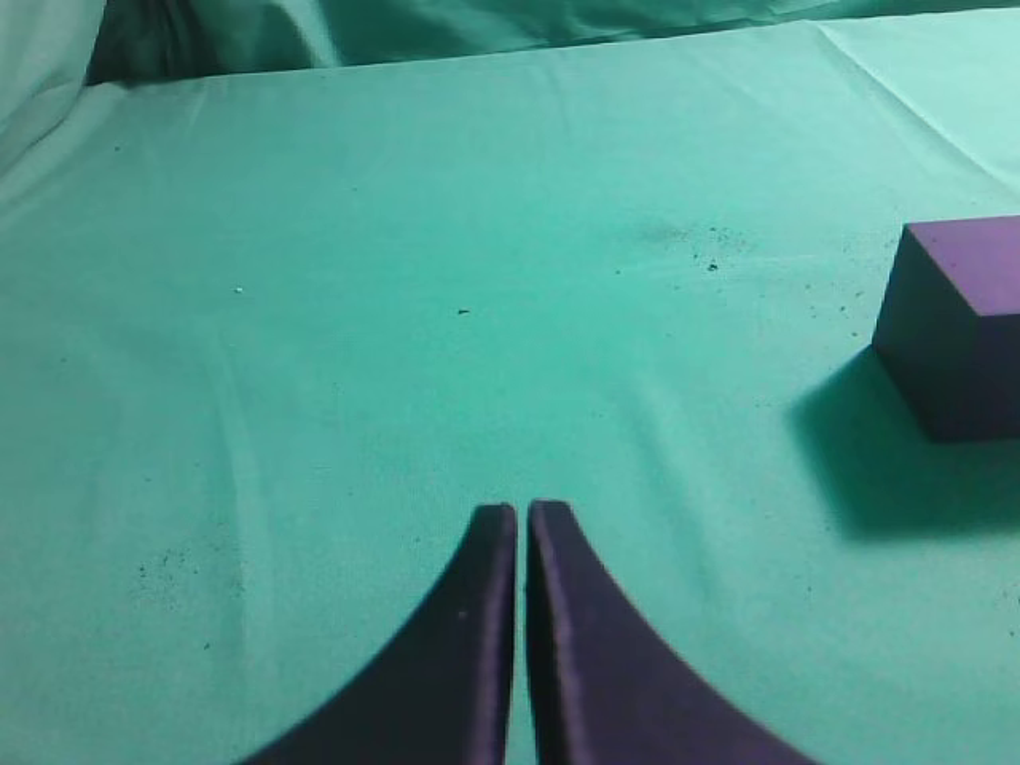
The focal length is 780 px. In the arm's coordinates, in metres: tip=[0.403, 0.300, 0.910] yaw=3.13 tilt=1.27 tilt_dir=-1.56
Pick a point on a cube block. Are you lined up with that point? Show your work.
Cube block: at (960, 322)
Going straight down, the gripper lands: below the picture
Gap right in the picture ≈ 0.149 m
Gap up in the picture ≈ 0.150 m
Picture right, in the arm's axes = (cos(yaw), sin(yaw)) = (cos(3.13), sin(3.13)) = (-1.000, 0.012)
Picture up, in the arm's axes = (-sin(yaw), cos(yaw)) = (-0.012, -1.000)
Move = gap right × picture right + gap up × picture up = 0.149 × (-1.000, 0.012) + 0.150 × (-0.012, -1.000) = (-0.151, -0.148) m
New position = tip + move = (0.403, 0.300) + (-0.151, -0.148) = (0.252, 0.152) m
Distance to move = √((-0.151)² + (-0.148)²) = 0.211 m
Lined up (within 0.02 m)? 0.211 ≥ 0.02, so no
